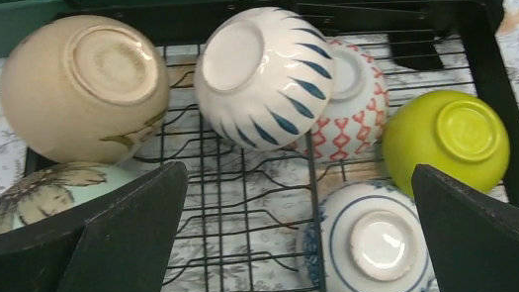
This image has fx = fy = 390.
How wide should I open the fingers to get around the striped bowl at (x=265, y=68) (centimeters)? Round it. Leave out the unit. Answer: 10
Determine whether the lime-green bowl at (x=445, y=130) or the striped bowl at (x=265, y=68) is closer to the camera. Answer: striped bowl
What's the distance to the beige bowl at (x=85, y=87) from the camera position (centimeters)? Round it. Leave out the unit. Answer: 25
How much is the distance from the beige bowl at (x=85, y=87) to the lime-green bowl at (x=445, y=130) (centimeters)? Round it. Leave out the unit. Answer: 26
